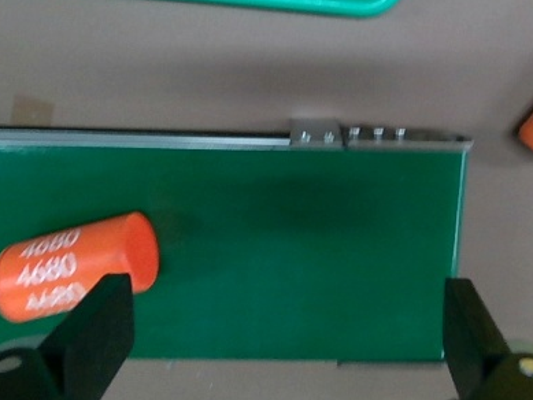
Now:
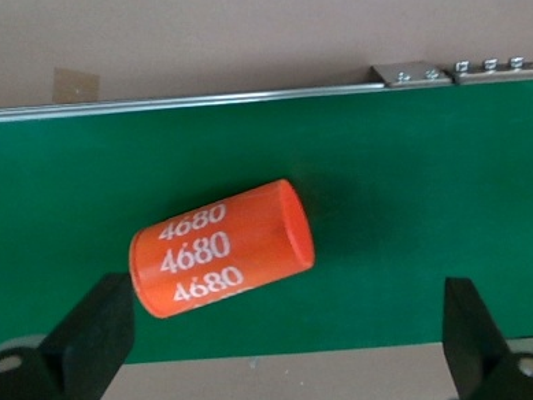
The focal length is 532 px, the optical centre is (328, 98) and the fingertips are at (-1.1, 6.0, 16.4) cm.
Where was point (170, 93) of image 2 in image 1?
[111, 126]
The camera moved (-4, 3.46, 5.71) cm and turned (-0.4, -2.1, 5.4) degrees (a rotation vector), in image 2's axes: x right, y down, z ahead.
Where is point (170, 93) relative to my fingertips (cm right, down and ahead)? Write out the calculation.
In image 1: (111, 126)
Lens distortion: small
Corrected for the turn = (111, 126) rotated by (0.4, 2.1, -5.4) degrees = (137, 141)
Parallax in y = 141 − 93 = 48 px
Pixels from centre = 141 − 98 = 43 px
Depth = (focal length × move down − pixels from centre × move ahead) / parallax = (532 × 3.46 − 43 × 5.71) / 48 = (1840.72 − 245.53) / 48 = 1595.19 / 48 = 33.2 cm
Right of the camera = (x − centre x) × depth / focal length = (170 − 328) × 33.2 / 532 = -9.9 cm
Down from the camera = (y − centre y) × depth / focal length = (93 − 98) × 33.2 / 532 = -0.3 cm
From the fingertips = (right, down, depth) − fingertips = (-9.9, -0.3, 33.2) − (-1.1, 6.0, 16.4) = (-8.8, -6.3, 16.8) cm
Between the fingers? no
